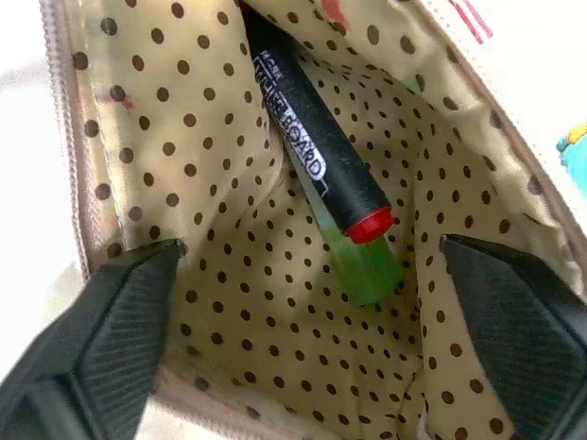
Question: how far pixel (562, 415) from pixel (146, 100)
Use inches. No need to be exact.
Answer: 4 in

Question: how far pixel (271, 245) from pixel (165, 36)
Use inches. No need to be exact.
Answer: 3 in

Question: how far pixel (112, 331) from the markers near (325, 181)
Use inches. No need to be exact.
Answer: 3 in

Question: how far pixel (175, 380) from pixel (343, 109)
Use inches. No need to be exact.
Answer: 5 in

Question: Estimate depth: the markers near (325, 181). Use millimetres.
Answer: 129 mm

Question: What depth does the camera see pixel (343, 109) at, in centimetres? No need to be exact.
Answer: 16 cm

